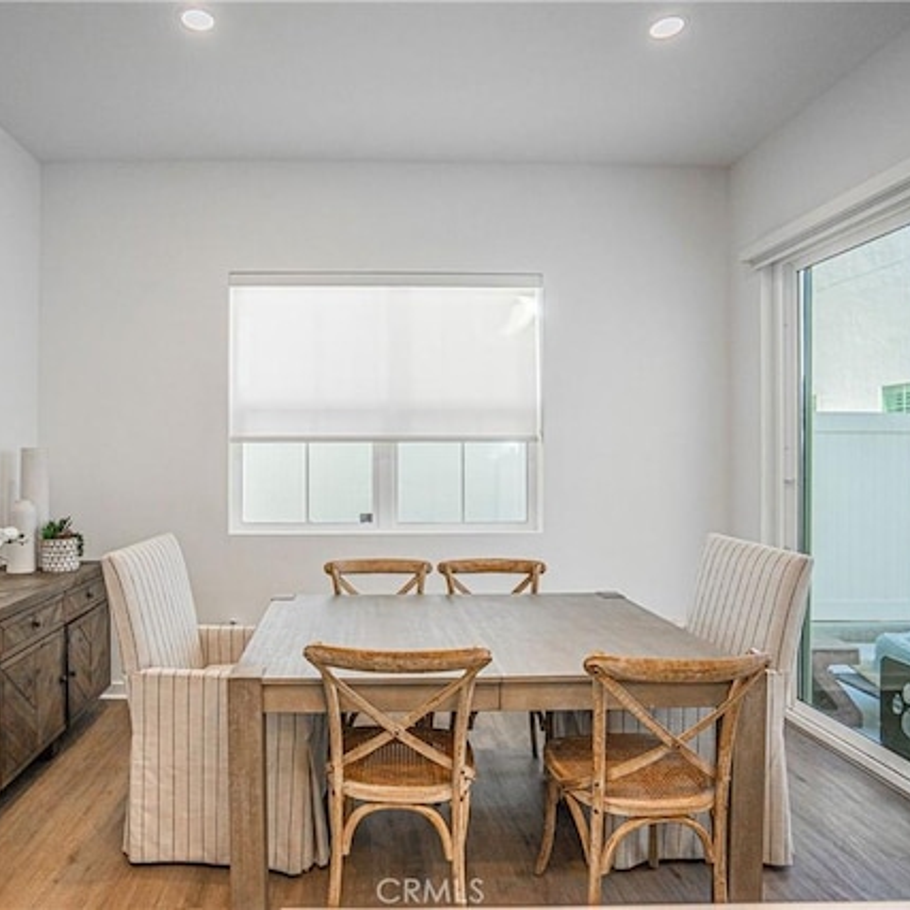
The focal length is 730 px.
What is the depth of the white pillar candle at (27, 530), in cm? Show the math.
Edges: (22, 498), (20, 574)
Real size ~ 35.3 cm
Apparent size = sqrt((22 - 20)**2 + (574 - 498)**2) = 76 px
Distance = focal length * real size / apparent size = 730 * 35.3 / 76 = 339.1 cm
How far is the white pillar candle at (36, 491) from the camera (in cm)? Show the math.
Edges: (37, 447), (38, 526)
Real size ~ 39.2 cm
Apparent size = sqrt((38 - 37)**2 + (526 - 447)**2) = 79 px
Distance = focal length * real size / apparent size = 730 * 39.2 / 79 = 362.2 cm
